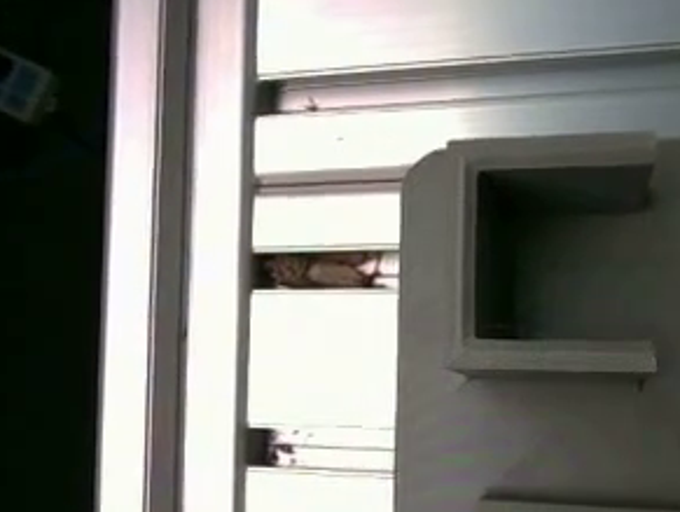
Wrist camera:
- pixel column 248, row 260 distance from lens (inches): 7.9
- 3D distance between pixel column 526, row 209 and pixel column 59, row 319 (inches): 40.8
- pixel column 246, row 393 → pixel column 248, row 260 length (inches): 1.1
